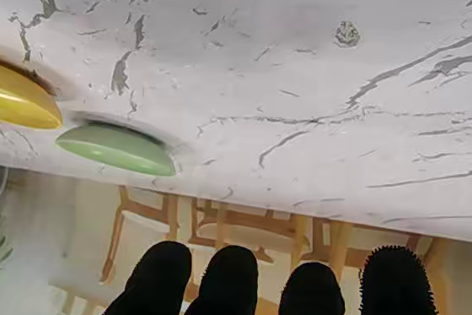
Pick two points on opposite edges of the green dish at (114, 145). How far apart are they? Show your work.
Actual span ≈ 8.4 cm
Opposite edges: (64, 133), (171, 160)
Span in pixels = √((171 − 64)² + (160 − 133)²) = 110 px
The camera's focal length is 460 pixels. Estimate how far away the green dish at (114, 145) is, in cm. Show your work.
Depth = focal length × actual span / span in pixels = 460 × 8.4 / 110 = 35.1 cm
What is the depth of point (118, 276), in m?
0.832
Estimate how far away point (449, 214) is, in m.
0.350
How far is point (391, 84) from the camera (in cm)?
17.2
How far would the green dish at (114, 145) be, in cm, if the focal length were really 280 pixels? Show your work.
Depth = focal length × actual span / span in pixels = 280 × 8.4 / 110 = 21.4 cm
